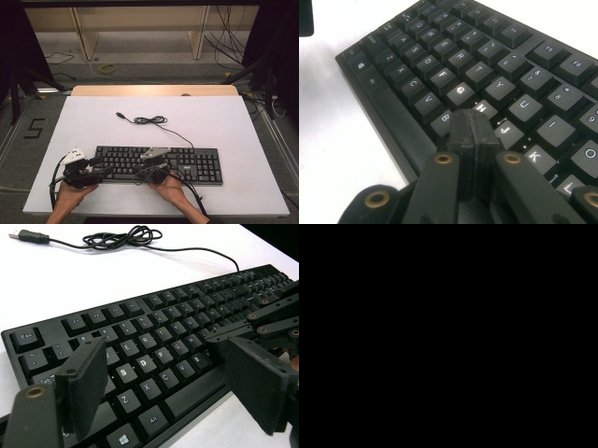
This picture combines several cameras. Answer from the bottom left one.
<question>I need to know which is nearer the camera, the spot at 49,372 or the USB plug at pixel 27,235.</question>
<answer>the spot at 49,372</answer>
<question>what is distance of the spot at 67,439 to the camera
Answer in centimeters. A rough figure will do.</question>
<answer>approx. 10 centimeters</answer>
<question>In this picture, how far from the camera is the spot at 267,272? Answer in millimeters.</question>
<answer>approx. 349 millimeters</answer>
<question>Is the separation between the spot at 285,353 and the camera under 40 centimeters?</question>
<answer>yes</answer>
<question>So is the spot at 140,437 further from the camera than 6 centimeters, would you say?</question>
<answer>yes</answer>
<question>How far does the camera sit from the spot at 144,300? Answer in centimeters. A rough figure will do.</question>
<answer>approx. 21 centimeters</answer>
